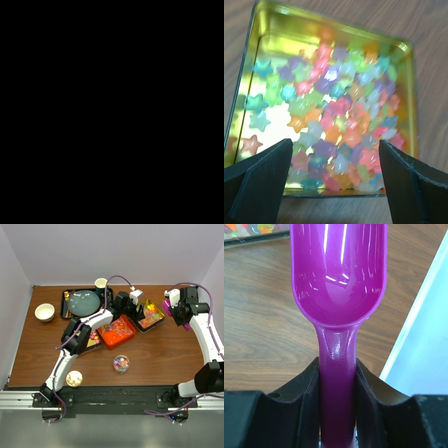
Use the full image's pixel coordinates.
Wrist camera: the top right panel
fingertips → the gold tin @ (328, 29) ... 0.13 meters.
